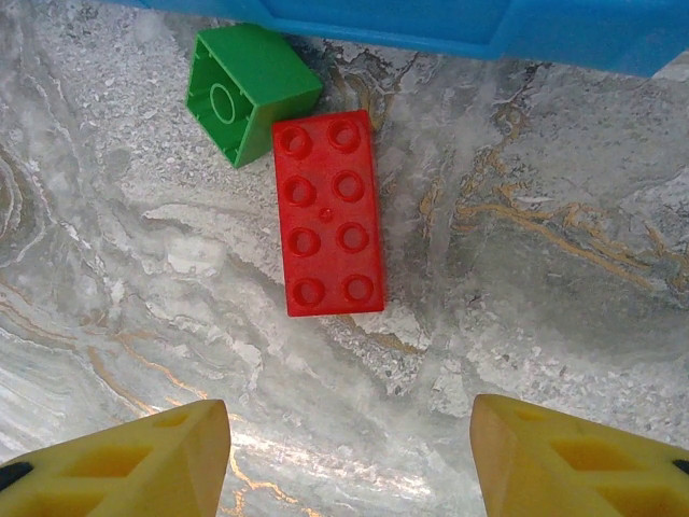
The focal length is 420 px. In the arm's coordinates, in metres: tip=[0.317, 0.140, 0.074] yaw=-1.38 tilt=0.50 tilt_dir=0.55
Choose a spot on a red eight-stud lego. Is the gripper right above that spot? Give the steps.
Red eight-stud lego: pixel (326, 227)
Spot straight below the gripper: (380, 362)
Error right in the picture: about -0.013 m
Error up in the picture: about 0.046 m
Picture right, in the arm's axes = (cos(yaw), sin(yaw)) = (cos(-1.38), sin(-1.38)) = (0.190, -0.982)
Picture up, in the arm's axes = (-sin(yaw), cos(yaw)) = (0.982, 0.190)
Move = error right * picture right + error up * picture up = -0.013 * (0.190, -0.982) + 0.046 * (0.982, 0.190) = (0.043, 0.022) m
Target = tip + move = (0.317, 0.140) + (0.043, 0.022) = (0.360, 0.162) m
Distance to move = sqrt(0.043^2 + 0.022^2) = 0.048 m
Lined up (within 0.02 m)? 0.048 >= 0.02, so no
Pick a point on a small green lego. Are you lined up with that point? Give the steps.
Small green lego: pixel (250, 92)
Spot straight below the gripper: (380, 362)
Error right in the picture: about -0.033 m
Error up in the picture: about 0.087 m
Picture right, in the arm's axes = (cos(yaw), sin(yaw)) = (cos(-1.38), sin(-1.38)) = (0.190, -0.982)
Picture up, in the arm's axes = (-sin(yaw), cos(yaw)) = (0.982, 0.190)
Move = error right * picture right + error up * picture up = -0.033 * (0.190, -0.982) + 0.087 * (0.982, 0.190) = (0.079, 0.049) m
Target = tip + move = (0.317, 0.140) + (0.079, 0.049) = (0.396, 0.189) m
Distance to move = sqrt(0.079^2 + 0.049^2) = 0.093 m
Lined up (within 0.02 m)? 0.093 >= 0.02, so no
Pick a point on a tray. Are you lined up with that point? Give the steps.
Tray: pixel (431, 27)
Spot straight below the gripper: (380, 362)
Error right in the picture: about 0.020 m
Error up in the picture: about 0.098 m
Picture right, in the arm's axes = (cos(yaw), sin(yaw)) = (cos(-1.38), sin(-1.38)) = (0.190, -0.982)
Picture up, in the arm's axes = (-sin(yaw), cos(yaw)) = (0.982, 0.190)
Move = error right * picture right + error up * picture up = 0.020 * (0.190, -0.982) + 0.098 * (0.982, 0.190) = (0.100, -0.001) m
Target = tip + move = (0.317, 0.140) + (0.100, -0.001) = (0.417, 0.139) m
Distance to move = sqrt(0.100^2 + (-0.001)^2) = 0.100 m
Lined up (within 0.02 m)? 0.100 >= 0.02, so no
